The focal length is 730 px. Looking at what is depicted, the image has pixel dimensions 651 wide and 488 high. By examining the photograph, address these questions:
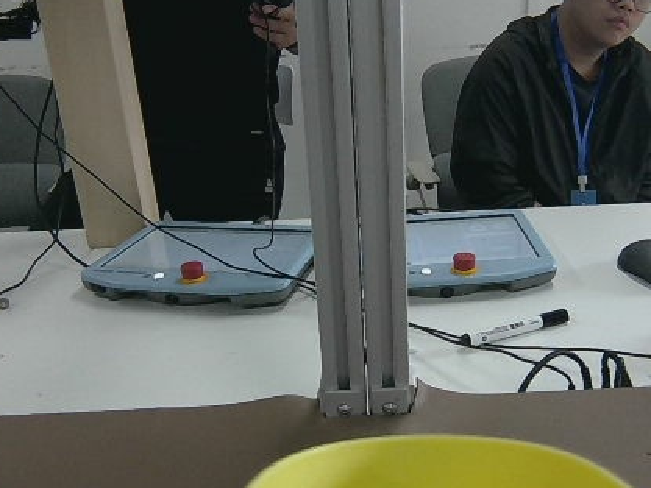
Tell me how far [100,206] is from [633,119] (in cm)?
113.2

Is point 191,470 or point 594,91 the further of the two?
point 594,91

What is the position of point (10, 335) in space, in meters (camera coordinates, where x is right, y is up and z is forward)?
(-0.389, -0.114, 0.927)

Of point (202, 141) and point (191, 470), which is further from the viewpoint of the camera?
point (202, 141)

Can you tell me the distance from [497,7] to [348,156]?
81.33 inches

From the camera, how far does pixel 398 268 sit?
48.4 cm

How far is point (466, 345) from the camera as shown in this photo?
0.810m

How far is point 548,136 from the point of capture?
1541 millimetres

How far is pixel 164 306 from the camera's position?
975 mm

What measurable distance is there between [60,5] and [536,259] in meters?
0.754

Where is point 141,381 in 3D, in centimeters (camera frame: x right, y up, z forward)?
(-20.0, -15.0, 80.6)

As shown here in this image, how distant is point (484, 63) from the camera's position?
157.7 centimetres

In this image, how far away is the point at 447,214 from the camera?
1.137 meters

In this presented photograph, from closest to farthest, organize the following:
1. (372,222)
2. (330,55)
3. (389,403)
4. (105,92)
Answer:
1. (330,55)
2. (372,222)
3. (389,403)
4. (105,92)

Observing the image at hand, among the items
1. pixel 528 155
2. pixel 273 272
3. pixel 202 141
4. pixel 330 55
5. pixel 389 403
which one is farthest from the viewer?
pixel 528 155

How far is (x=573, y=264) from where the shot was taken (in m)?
1.009

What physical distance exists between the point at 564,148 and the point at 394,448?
4.978 ft

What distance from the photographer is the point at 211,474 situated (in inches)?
19.28

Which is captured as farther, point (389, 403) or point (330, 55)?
point (389, 403)

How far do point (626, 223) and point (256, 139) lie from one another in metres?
0.714

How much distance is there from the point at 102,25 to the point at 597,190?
1082 mm

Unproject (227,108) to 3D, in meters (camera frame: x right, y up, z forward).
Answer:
(-0.188, 0.261, 1.417)

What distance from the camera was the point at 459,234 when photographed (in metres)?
1.055
